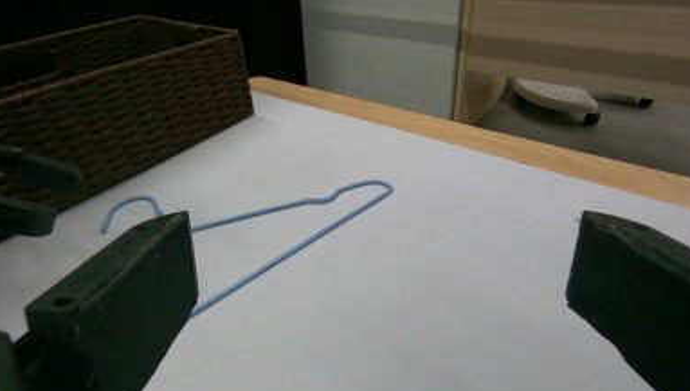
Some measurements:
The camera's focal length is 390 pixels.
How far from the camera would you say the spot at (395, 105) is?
170.2cm
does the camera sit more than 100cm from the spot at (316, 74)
yep
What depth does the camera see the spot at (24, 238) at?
38.8cm
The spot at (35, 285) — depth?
33.5cm
